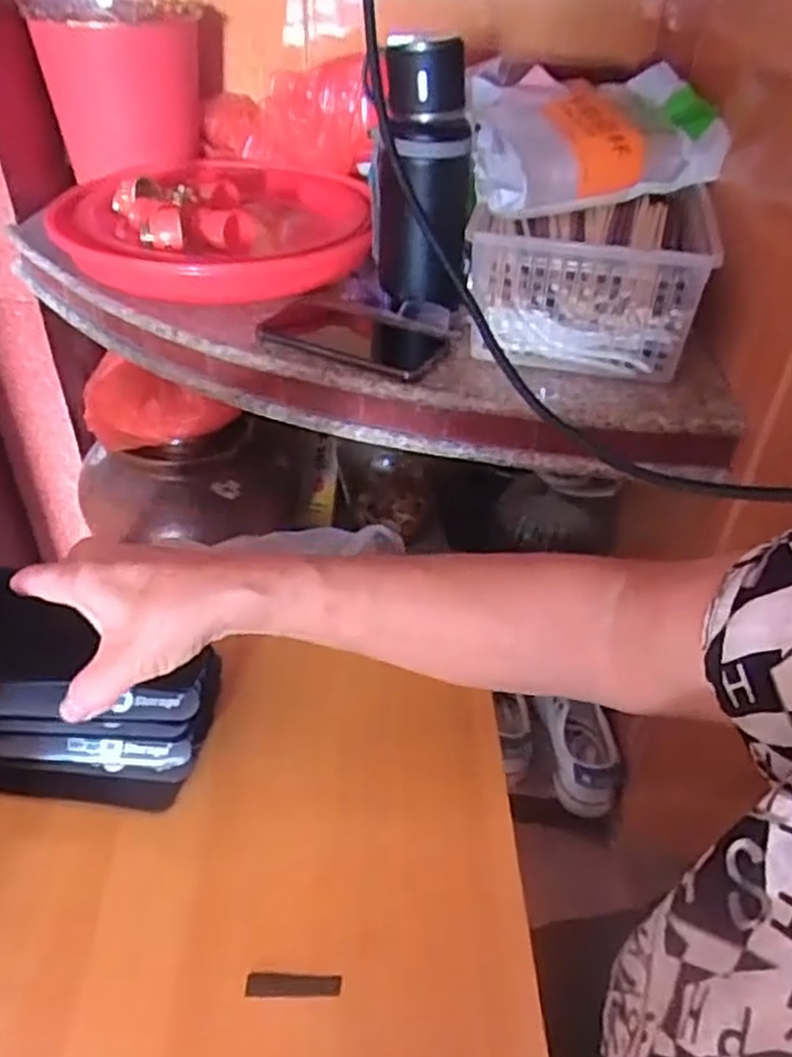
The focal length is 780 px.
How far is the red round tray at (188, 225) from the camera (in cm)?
88.2
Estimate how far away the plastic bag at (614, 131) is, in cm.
74.2
